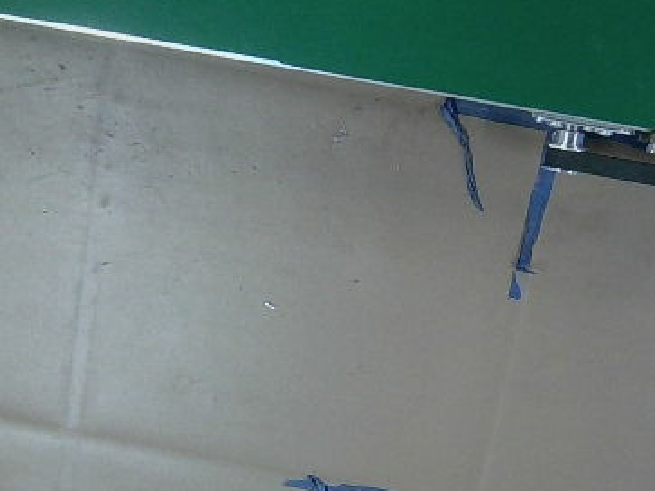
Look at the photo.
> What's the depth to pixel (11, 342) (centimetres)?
51.9
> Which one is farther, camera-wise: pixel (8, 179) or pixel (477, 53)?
pixel (8, 179)
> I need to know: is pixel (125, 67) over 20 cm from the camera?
Yep
